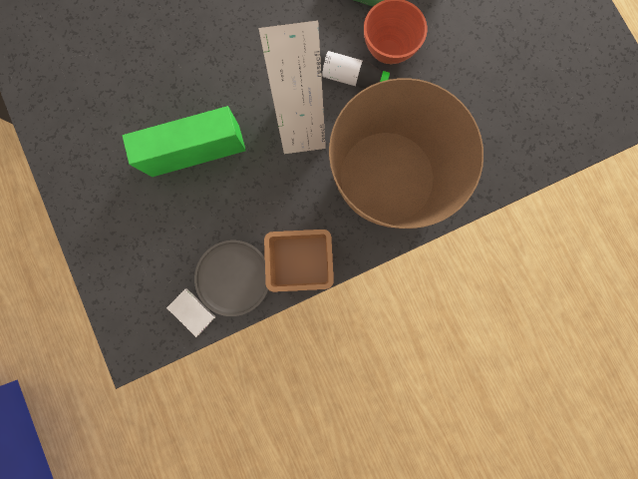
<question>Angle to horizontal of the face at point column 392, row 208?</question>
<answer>0 degrees.</answer>
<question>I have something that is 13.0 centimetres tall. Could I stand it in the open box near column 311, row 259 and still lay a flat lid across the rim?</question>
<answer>No.</answer>
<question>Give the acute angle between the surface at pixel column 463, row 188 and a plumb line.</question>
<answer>9 degrees.</answer>
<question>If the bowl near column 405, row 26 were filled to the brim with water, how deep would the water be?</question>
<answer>5.8 centimetres.</answer>
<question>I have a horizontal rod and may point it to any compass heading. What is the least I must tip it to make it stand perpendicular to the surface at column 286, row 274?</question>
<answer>90 degrees.</answer>
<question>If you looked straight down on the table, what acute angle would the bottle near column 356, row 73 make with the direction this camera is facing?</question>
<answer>74 degrees.</answer>
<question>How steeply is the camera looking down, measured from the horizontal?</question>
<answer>85 degrees.</answer>
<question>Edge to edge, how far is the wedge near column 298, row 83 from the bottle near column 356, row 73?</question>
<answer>3.3 centimetres.</answer>
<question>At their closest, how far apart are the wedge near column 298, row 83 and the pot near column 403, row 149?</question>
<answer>4.1 centimetres.</answer>
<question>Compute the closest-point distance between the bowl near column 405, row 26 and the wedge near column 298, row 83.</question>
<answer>11.2 centimetres.</answer>
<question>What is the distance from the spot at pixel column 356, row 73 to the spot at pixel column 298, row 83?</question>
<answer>14.4 centimetres.</answer>
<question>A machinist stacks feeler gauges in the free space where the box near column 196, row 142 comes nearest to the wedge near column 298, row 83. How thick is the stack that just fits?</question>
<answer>7.2 centimetres.</answer>
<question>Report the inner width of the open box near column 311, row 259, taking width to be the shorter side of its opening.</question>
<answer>8.3 centimetres.</answer>
